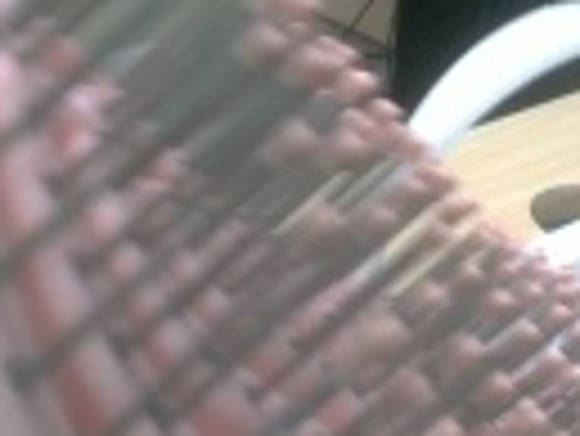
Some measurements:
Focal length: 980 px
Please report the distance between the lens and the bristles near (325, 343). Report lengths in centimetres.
7.1 centimetres
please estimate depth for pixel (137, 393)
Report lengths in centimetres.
6.1 centimetres
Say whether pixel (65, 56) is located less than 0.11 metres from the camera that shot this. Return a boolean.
true
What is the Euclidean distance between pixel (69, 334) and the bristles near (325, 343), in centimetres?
2.0 centimetres
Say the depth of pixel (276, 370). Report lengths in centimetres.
6.8 centimetres
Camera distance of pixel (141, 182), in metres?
0.062 metres
